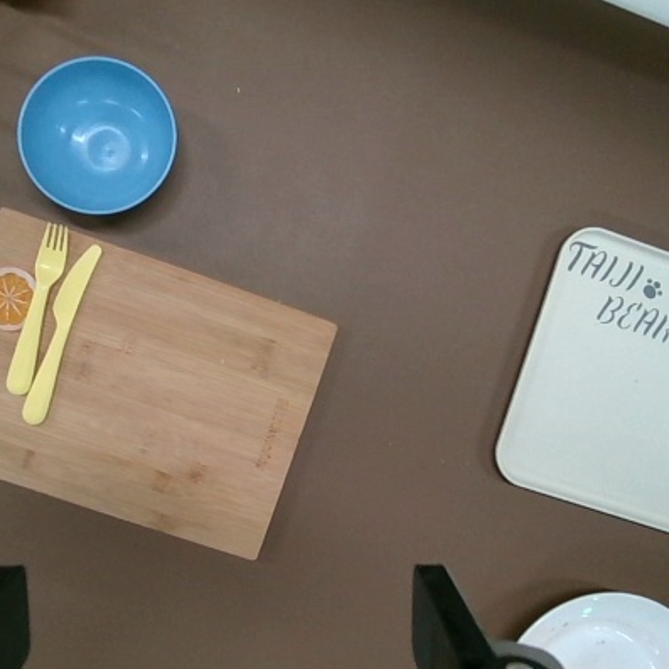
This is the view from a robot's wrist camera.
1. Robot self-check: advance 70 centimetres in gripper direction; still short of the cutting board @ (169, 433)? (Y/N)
N
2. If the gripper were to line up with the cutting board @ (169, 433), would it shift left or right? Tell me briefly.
I'd say left.
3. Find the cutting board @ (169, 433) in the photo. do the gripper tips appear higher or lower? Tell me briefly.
The gripper tips are lower in the photo.
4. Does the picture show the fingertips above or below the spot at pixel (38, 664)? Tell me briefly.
In the picture, the fingertips are above the spot at pixel (38, 664).
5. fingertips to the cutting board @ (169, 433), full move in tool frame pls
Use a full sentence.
Move the gripper 7.8 centimetres to the left, 7.0 centimetres down and 43.7 centimetres forward.
